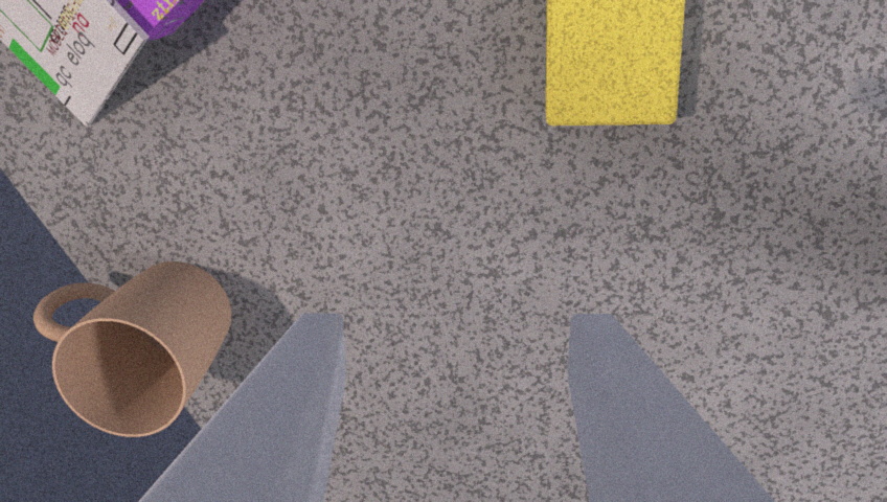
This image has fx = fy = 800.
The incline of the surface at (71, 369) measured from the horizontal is 89 deg.
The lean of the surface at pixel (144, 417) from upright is 1 deg.
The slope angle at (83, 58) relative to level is 31 deg.
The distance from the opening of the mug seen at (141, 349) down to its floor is 8.6 cm.
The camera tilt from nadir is 23 deg.
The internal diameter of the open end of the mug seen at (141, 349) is 7.6 cm.
